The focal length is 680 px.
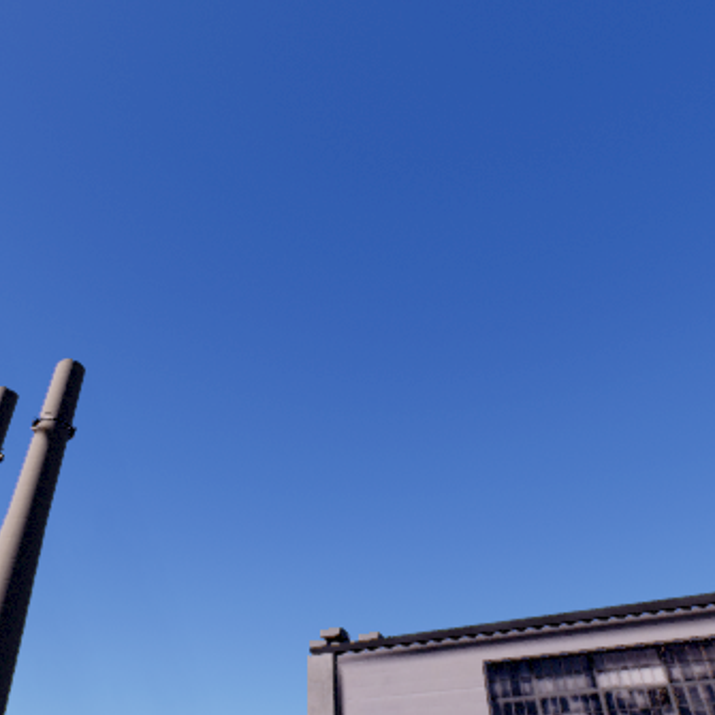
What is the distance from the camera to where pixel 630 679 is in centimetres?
1422

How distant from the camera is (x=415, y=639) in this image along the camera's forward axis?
16023 millimetres

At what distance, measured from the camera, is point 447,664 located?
1556 centimetres

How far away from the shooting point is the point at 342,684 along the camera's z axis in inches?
638

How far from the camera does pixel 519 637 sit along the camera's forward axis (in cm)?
1531

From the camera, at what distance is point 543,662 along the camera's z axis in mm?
14990

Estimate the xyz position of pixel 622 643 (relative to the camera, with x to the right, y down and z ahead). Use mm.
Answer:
(5046, 5735, 14507)

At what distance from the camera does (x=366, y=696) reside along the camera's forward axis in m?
15.8

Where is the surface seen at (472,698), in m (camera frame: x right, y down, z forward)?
(2.24, 7.26, 14.95)

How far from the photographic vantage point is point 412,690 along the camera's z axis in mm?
15522

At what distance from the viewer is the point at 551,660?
589 inches

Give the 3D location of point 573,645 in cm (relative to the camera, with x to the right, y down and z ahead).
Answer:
(421, 596, 1482)

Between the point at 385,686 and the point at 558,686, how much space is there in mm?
3709
